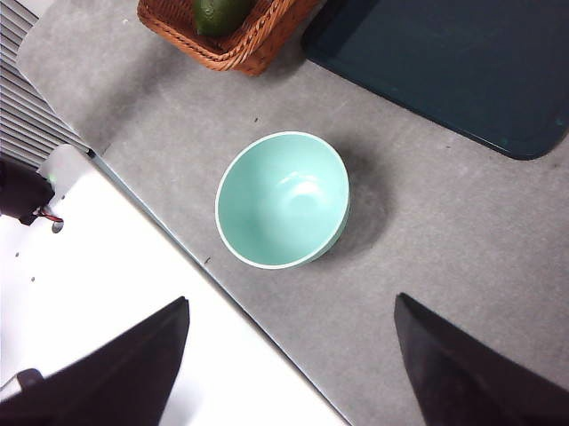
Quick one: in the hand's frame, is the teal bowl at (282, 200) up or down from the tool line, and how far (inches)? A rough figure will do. down: 2 inches
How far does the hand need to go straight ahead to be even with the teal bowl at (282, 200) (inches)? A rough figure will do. 10 inches
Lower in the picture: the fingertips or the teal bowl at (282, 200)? the fingertips
